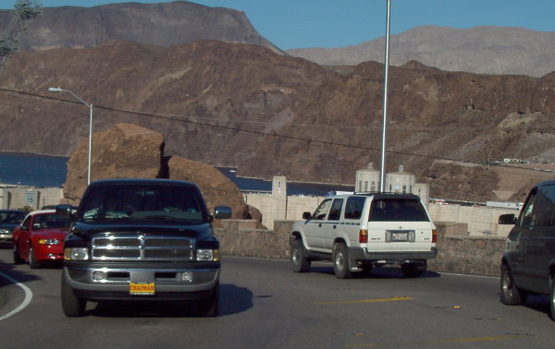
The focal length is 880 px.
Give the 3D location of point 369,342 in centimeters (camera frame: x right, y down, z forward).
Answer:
(108, 196, 1027)

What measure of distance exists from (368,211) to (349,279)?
160 cm

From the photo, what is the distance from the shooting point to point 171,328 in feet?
36.4

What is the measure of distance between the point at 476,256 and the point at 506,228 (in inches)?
1218

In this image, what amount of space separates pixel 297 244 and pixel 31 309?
343 inches

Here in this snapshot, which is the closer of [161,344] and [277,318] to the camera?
[161,344]

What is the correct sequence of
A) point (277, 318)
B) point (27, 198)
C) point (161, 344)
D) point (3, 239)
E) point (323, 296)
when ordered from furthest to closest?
point (27, 198), point (3, 239), point (323, 296), point (277, 318), point (161, 344)

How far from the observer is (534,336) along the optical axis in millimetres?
10664

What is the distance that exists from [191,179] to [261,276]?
3585 cm

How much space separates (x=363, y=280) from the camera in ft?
59.7

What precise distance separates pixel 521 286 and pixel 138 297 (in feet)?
18.4

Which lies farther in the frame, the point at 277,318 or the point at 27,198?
the point at 27,198

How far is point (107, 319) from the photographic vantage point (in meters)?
11.7

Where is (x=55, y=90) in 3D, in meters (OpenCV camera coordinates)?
(-10.57, -3.99, 41.94)

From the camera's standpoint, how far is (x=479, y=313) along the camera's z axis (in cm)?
1272

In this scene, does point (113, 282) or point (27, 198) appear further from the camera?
point (27, 198)

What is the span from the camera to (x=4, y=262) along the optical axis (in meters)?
23.9

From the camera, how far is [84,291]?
1110 centimetres

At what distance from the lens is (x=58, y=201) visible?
215 ft

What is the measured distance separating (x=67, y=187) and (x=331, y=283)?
42.5 metres

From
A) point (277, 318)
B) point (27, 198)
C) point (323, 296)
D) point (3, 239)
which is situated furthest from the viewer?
point (27, 198)

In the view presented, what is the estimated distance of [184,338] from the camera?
1042 cm

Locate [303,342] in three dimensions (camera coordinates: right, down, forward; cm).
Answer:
(31, 196, 1026)
